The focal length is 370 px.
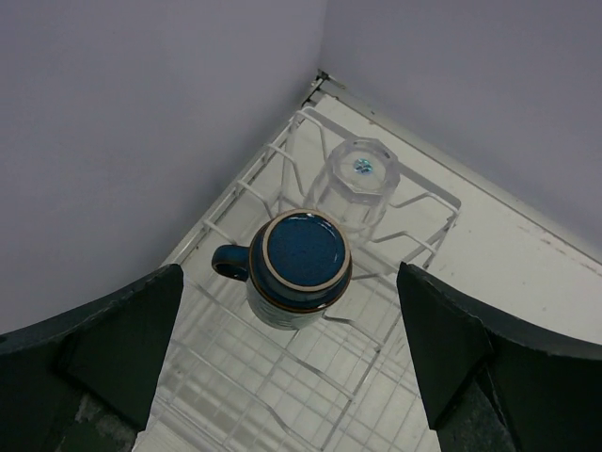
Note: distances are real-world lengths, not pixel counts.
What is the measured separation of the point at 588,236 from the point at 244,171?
547 millimetres

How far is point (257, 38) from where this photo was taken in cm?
40.8

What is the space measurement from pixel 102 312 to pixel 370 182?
173 mm

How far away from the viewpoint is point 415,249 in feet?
1.751

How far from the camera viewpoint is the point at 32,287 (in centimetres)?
32.0

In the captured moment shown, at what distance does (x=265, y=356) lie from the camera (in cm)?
47.0

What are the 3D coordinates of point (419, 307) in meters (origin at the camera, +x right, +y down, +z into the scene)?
(0.034, 0.023, 0.109)

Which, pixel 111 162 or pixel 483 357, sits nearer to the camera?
pixel 483 357

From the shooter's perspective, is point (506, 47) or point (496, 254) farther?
point (496, 254)

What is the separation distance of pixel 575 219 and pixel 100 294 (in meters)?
0.679

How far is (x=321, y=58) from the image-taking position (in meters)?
0.614

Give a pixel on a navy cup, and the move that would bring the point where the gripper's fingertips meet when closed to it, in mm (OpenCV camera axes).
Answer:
[301,259], offset (5, -8, 56)

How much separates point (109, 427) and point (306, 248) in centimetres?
12.6

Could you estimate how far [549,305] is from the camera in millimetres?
526

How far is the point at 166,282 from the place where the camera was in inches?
5.87

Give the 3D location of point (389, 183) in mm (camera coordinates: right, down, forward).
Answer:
(54, -30, 238)

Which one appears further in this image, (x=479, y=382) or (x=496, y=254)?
(x=496, y=254)

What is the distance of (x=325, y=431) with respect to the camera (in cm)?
44.8

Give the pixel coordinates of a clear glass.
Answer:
[356,184]
